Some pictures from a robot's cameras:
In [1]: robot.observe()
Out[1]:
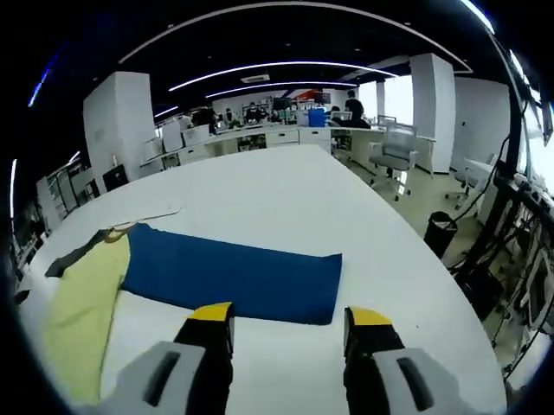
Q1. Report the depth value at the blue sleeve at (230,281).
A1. 20 cm

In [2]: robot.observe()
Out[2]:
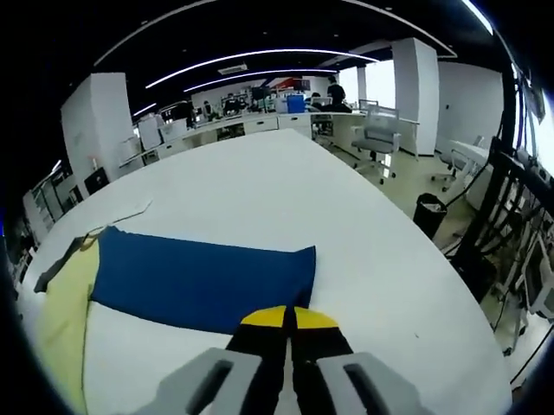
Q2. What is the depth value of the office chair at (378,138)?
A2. 188 cm

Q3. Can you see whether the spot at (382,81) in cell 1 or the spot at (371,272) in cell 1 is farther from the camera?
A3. The spot at (382,81) in cell 1

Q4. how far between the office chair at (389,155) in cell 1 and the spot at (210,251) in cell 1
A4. 238 cm

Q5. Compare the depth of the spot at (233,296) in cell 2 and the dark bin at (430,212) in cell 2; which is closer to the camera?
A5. The spot at (233,296) in cell 2

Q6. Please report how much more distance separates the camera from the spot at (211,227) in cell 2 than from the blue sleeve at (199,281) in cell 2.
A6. 8 cm

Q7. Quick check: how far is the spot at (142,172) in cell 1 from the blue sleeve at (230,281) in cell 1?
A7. 289 cm

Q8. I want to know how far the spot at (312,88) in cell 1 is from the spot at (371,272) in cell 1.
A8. 661 cm

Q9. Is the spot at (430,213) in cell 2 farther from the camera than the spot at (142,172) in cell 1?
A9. No

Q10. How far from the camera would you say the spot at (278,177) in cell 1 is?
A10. 48 cm

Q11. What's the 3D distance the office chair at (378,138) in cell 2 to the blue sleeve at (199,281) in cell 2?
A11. 237 cm

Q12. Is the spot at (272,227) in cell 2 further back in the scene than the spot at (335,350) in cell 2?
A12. Yes

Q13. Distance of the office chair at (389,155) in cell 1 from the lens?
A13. 195 cm

